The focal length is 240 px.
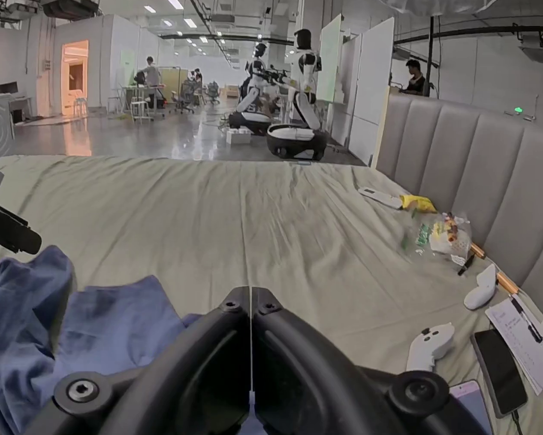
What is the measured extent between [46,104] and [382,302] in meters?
8.483

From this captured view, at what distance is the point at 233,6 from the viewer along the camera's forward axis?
539.1 centimetres

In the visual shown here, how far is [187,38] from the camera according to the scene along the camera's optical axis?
5.474m

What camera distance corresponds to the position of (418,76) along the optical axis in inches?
122.09

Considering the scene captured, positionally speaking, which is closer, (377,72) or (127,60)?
(377,72)

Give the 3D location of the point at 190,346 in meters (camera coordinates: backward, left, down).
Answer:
(-0.068, 0.024, 0.041)

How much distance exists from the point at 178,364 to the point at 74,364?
0.285m

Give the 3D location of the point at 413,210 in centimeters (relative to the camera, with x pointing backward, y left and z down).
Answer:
(-65.4, -42.3, -1.0)

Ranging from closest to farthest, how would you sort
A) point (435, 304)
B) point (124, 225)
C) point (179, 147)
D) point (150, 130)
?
point (435, 304) → point (124, 225) → point (179, 147) → point (150, 130)

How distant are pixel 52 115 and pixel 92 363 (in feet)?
27.213

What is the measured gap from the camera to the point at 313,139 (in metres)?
2.691

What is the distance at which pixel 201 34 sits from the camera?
557.1 cm

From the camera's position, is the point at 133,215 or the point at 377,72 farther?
the point at 377,72

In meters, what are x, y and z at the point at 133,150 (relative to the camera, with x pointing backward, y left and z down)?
(-2.781, 1.824, -0.842)

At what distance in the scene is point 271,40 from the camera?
578.1cm

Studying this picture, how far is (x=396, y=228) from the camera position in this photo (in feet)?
1.885

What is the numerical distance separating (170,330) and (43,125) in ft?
22.630

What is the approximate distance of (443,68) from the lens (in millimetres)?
5270

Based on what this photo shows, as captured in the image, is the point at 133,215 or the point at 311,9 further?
the point at 311,9

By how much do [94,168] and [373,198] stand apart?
97.0cm

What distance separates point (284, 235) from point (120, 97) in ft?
23.481

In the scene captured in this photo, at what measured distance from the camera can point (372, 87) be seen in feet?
8.177

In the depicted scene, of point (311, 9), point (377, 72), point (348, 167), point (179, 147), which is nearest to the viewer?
point (348, 167)
